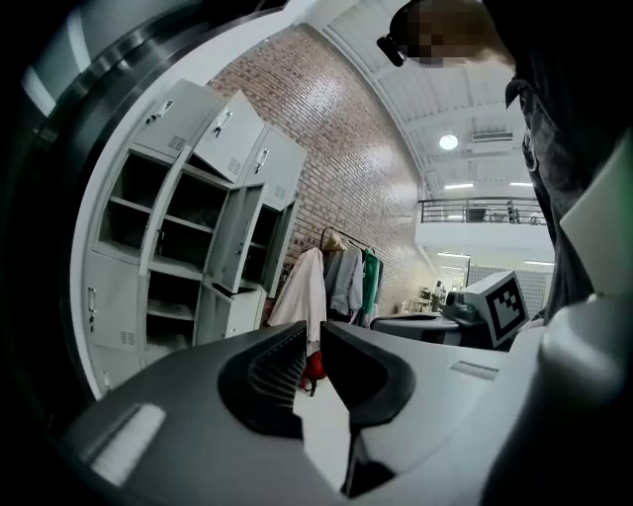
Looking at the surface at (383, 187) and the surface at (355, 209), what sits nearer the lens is the surface at (355, 209).
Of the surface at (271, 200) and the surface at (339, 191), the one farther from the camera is the surface at (339, 191).
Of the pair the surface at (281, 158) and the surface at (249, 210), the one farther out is the surface at (281, 158).
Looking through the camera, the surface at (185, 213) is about 23 inches away.
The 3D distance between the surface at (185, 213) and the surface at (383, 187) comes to 113 inches.
